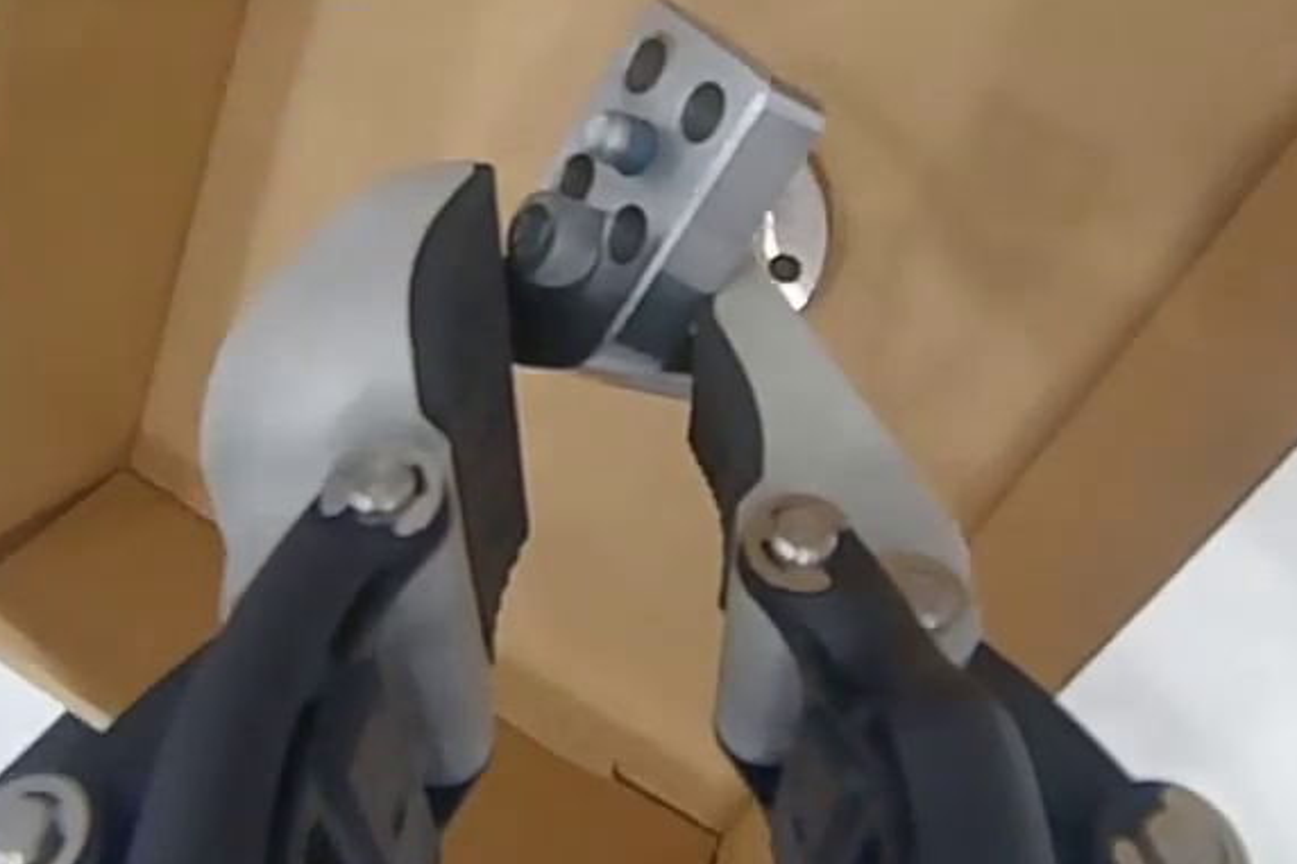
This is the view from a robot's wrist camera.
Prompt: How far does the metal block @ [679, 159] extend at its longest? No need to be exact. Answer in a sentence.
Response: It measures roughly 4cm.

